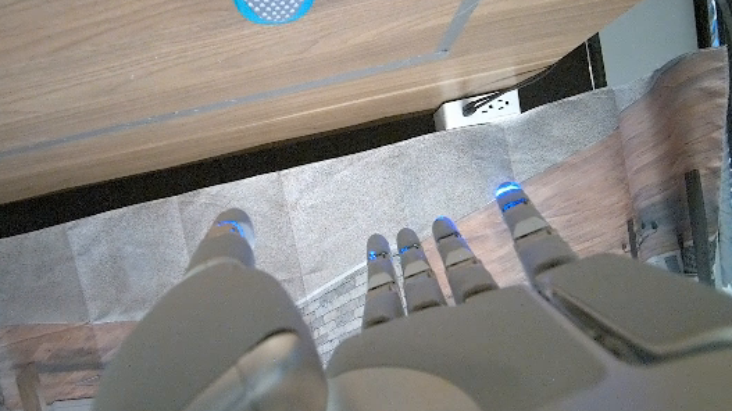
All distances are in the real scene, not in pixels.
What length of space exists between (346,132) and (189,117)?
12.96 inches

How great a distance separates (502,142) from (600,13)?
24.6 centimetres

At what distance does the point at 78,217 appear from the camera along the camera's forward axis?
1.980 ft

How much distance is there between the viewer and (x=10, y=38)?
205 mm

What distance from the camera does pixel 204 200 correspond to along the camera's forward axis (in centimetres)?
58.4

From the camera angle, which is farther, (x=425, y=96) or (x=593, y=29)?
(x=425, y=96)

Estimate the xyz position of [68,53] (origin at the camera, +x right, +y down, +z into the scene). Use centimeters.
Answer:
(-23.2, -10.9, 23.3)

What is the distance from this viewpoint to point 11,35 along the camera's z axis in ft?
0.67

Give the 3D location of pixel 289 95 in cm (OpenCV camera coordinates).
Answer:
(-10.1, -13.1, 40.6)

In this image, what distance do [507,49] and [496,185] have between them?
0.25 meters

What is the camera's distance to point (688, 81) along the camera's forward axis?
0.59m

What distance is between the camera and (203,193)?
0.58 m

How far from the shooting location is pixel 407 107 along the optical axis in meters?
0.59

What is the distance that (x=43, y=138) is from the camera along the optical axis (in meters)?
0.36

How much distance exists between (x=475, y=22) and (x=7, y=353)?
99.5 centimetres

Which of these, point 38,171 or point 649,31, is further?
point 649,31

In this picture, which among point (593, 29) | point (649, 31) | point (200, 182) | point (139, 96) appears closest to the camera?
point (139, 96)

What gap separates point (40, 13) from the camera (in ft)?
0.63

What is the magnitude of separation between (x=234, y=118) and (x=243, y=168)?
0.634ft

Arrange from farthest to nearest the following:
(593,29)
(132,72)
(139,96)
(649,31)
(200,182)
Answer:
(649,31)
(200,182)
(593,29)
(139,96)
(132,72)

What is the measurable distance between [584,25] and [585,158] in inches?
11.14

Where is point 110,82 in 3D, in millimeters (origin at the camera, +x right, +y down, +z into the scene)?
(-243, -107, 284)

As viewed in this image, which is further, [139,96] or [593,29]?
[593,29]
